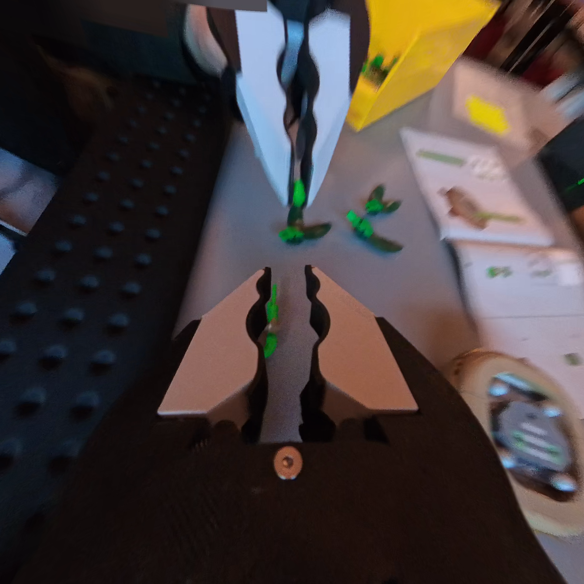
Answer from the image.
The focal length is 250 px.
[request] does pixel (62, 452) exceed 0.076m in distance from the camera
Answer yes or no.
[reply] yes
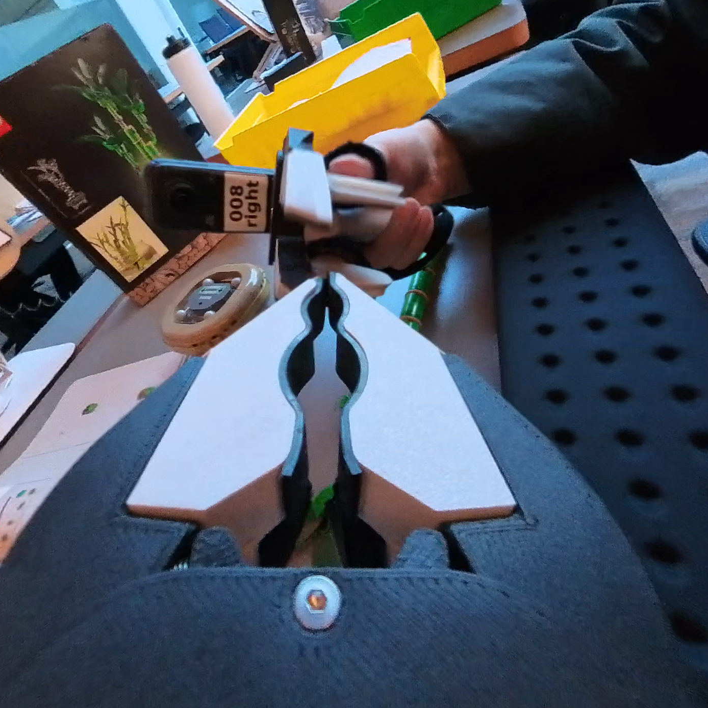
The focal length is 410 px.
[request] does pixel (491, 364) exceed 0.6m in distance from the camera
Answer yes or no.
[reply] no
